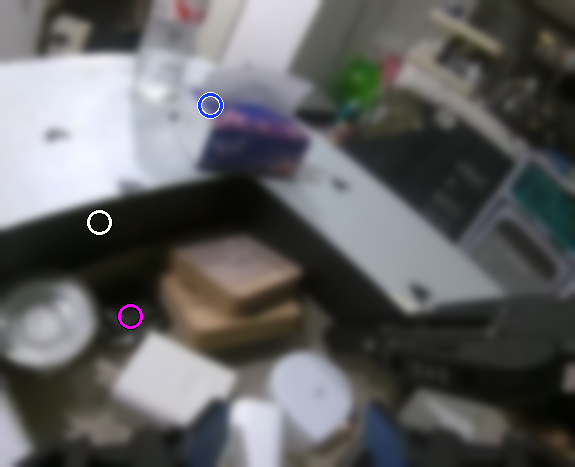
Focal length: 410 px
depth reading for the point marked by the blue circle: 386 mm
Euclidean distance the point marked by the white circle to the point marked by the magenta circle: 55 mm
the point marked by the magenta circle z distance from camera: 215 mm
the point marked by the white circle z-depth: 204 mm
